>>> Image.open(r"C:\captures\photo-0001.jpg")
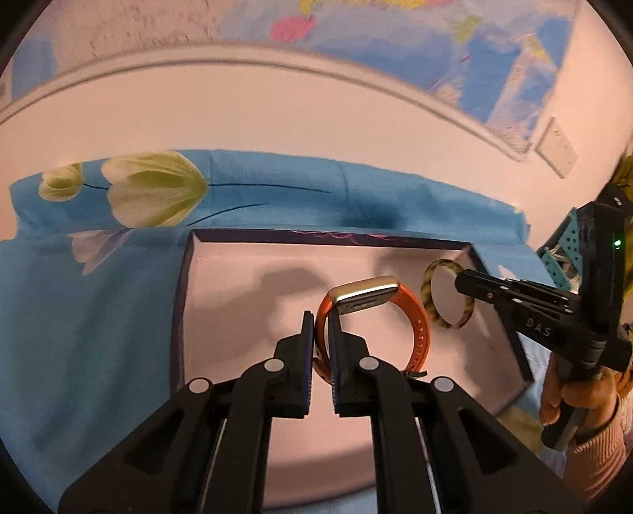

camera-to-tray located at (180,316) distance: 129 mm
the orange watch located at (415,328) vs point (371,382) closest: point (371,382)
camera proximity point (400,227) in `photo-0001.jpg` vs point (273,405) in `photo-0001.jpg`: point (273,405) in `photo-0001.jpg`
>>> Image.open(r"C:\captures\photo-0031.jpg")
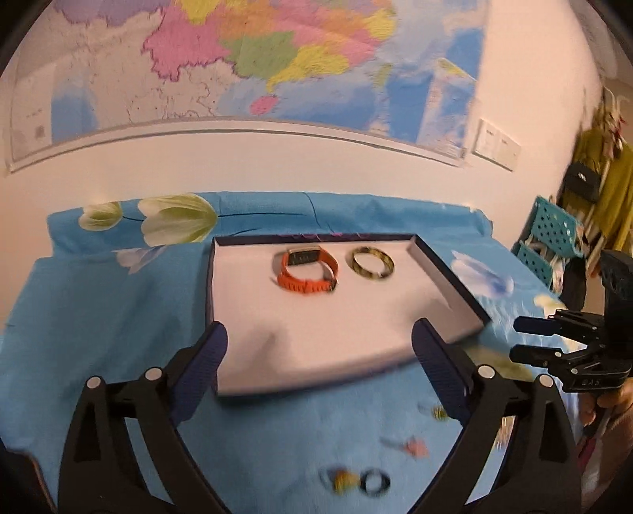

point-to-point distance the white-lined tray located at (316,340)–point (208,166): 272 mm
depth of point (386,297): 280 mm
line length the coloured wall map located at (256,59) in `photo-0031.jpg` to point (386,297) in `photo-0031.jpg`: 350 mm
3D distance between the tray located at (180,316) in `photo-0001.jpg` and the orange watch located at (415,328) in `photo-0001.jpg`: 143 mm
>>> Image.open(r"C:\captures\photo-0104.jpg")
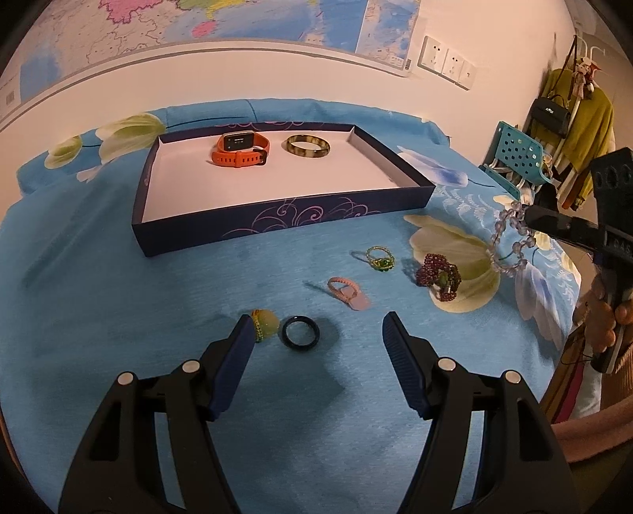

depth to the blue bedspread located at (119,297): 124 mm
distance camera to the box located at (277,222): 190 mm
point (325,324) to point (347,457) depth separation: 55 mm
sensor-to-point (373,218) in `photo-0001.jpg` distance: 294 mm
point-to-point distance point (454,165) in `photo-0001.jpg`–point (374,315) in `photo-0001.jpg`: 258 mm
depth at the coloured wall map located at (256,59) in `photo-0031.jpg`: 235 mm
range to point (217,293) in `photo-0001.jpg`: 166 mm
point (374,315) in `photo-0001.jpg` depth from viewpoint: 192 mm
